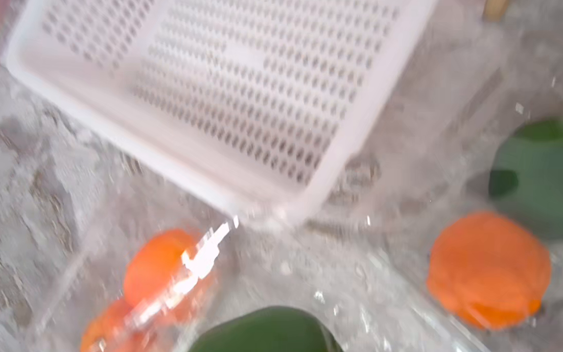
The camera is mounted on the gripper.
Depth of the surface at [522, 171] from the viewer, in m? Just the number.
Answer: 0.216
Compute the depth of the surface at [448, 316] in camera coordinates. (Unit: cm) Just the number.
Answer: 24.7
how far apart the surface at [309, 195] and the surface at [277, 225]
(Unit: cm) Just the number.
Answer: 2.4
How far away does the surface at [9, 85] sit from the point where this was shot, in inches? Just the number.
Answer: 19.7
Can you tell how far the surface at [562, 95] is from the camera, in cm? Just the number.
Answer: 26.6
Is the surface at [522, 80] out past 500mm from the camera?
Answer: no
